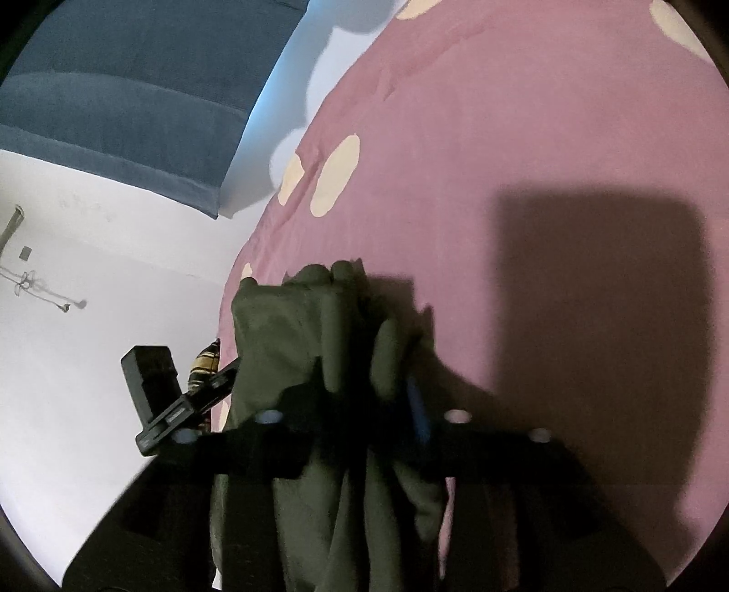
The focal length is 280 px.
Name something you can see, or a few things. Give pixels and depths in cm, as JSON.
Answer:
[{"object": "bedspread", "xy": [569, 136], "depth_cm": 6.8}]

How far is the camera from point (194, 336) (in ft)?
3.96

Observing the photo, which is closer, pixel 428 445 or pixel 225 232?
pixel 428 445

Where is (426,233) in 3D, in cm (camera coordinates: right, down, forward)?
(3.0, -3.0, 13.5)

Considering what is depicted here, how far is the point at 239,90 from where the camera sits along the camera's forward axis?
1.388 feet

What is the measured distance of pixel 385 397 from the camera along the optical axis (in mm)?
97

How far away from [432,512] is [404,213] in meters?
0.15

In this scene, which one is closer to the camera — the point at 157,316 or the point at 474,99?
the point at 474,99

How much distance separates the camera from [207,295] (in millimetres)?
1310

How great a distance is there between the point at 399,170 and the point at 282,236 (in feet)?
0.87

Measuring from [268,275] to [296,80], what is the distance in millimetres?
473

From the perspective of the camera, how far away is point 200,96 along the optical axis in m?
0.41

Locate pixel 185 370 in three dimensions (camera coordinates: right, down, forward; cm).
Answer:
(-87.3, 36.3, 112.2)

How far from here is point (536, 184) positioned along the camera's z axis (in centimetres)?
8.3

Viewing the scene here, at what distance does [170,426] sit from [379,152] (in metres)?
0.32

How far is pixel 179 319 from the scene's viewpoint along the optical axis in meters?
1.18

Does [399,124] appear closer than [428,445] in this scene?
No

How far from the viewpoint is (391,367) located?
0.10 metres
